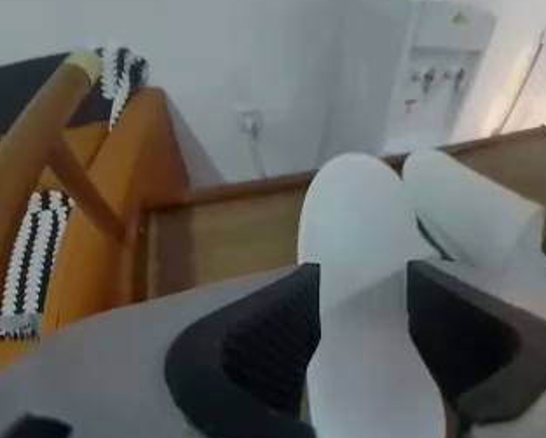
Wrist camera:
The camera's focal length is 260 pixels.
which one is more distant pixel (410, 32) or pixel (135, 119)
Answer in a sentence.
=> Pixel (135, 119) is deeper.
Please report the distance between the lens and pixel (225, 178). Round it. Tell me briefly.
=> Estimated at 101 cm.
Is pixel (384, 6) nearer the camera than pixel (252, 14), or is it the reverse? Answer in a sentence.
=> Pixel (384, 6) is nearer.
